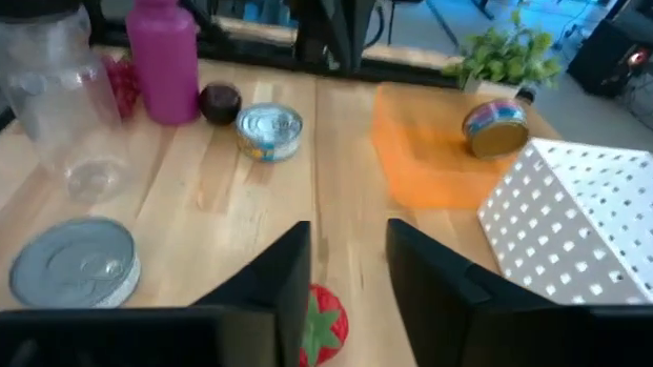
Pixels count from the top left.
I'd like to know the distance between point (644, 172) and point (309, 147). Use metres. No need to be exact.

approximately 0.38 m

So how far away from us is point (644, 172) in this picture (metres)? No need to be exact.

approximately 0.36 m

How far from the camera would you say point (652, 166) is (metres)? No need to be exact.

approximately 0.36 m

